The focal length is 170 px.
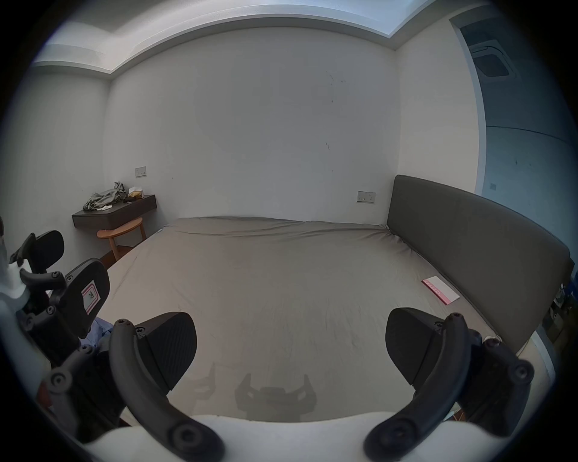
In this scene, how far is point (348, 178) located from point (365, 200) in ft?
0.83

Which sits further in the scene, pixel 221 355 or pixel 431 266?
pixel 431 266

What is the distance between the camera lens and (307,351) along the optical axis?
0.42 meters

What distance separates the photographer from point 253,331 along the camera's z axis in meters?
0.48

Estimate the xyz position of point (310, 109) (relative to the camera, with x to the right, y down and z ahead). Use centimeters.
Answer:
(17.1, -96.6, 112.5)

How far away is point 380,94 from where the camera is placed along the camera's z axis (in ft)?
3.40

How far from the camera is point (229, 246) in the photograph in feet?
3.28

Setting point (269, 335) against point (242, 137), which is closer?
point (269, 335)

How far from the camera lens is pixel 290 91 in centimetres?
106.3

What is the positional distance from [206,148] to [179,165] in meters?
0.32

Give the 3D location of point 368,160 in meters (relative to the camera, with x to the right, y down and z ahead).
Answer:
(0.677, -0.605, 1.276)

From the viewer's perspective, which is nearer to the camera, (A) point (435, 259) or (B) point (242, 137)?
(A) point (435, 259)

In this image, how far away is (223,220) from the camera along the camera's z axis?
4.530 ft

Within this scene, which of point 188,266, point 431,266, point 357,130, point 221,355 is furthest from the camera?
point 357,130

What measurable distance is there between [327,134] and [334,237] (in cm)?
81.5

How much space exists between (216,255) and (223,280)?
0.23 meters

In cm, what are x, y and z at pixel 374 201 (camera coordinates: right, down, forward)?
(77.6, -27.2, 141.4)

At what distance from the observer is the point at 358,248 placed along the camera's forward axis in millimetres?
1053

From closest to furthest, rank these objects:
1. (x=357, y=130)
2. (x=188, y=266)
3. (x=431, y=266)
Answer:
1. (x=188, y=266)
2. (x=431, y=266)
3. (x=357, y=130)

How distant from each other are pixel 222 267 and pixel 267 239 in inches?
15.59

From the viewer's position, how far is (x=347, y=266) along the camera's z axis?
33.60 inches

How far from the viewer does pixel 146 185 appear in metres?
1.31

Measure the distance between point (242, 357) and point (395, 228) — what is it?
57.03 inches
